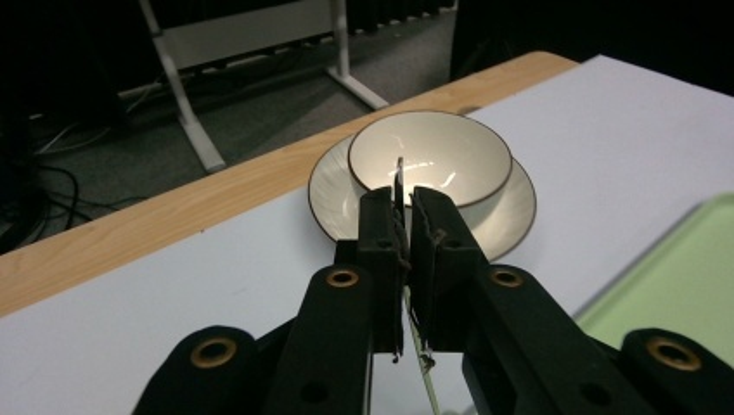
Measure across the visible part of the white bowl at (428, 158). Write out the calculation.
Actual size ~ 11.4 cm
Opposite edges: (348, 155), (511, 161)
Size in pixels = sqrt((511 - 348)**2 + (161 - 155)**2) = 163 px
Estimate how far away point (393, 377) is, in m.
0.226
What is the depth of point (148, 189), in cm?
131.0
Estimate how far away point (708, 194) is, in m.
0.338
